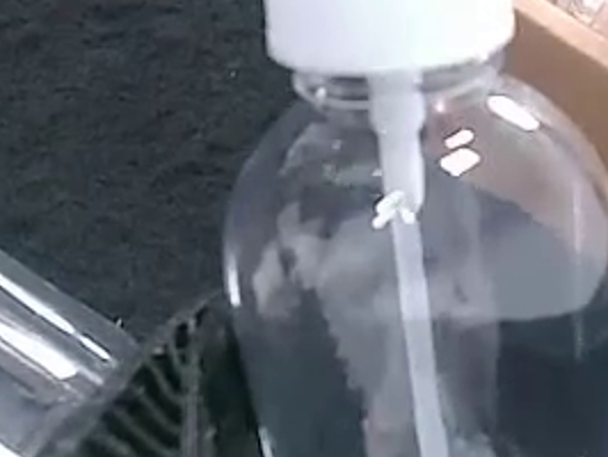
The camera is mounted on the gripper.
Depth-wise, which is further back, the point at <17, 62> or the point at <268, 270>?
point at <17, 62>
Tell me how much more distant the point at <218, 311> is than the bottle near <424, 243>. Measure in cm. Number only.
2
i need the depth for the point at <339, 28>
Measure in cm. Number only.
10
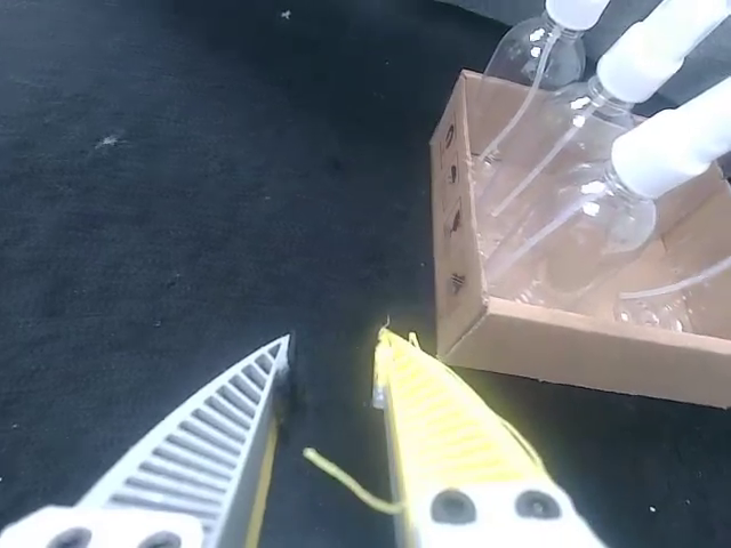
Depth-wise, which is further back, the bottles near <594, 218> or the box near <571, 344>?
box
i need the depth for the point at <222, 323>
Measure in cm. Number only.
22
